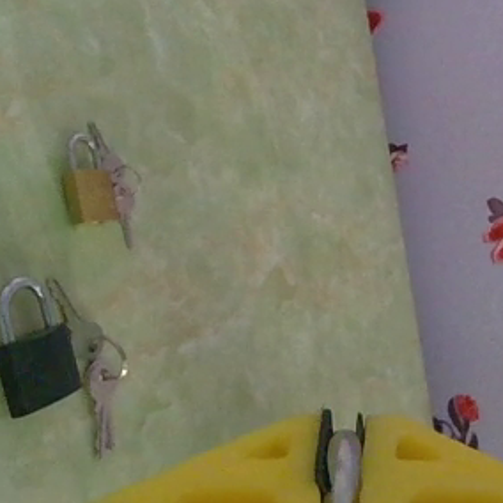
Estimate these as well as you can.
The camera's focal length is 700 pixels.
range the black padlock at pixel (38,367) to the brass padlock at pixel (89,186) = 87 millimeters
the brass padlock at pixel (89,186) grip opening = 21 millimeters
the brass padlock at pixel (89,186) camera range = 317 millimeters
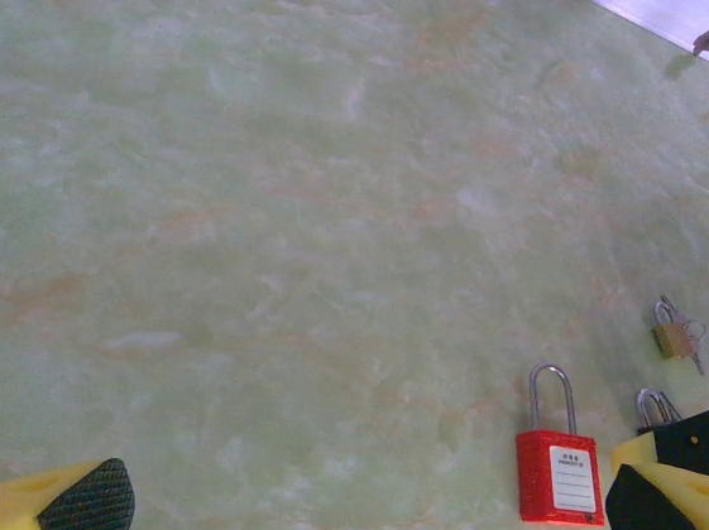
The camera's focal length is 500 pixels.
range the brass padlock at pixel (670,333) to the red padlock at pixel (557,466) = 164 millimeters
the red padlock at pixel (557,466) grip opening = 42 millimeters
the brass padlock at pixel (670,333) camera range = 349 millimeters
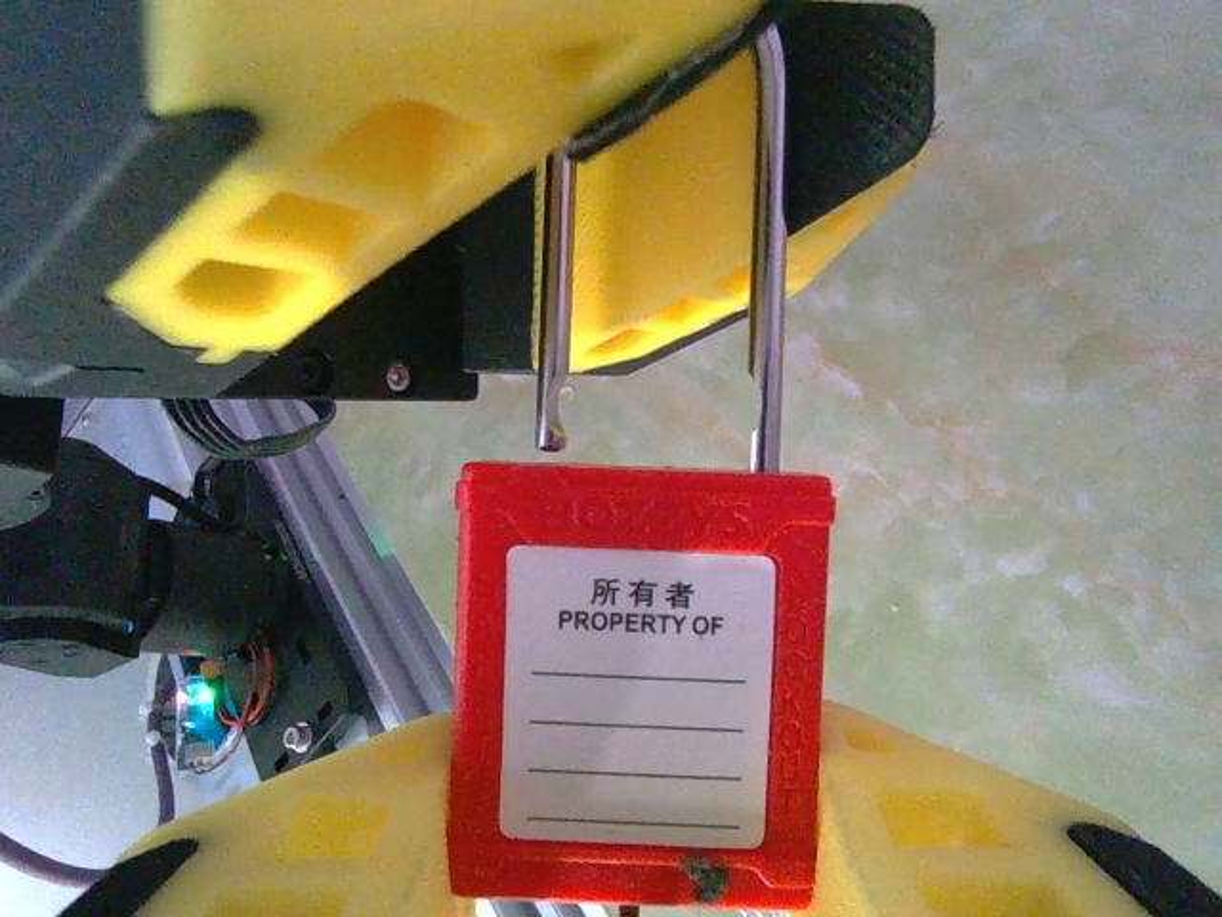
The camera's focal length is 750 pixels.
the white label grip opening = 27 millimeters
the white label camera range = 75 millimeters
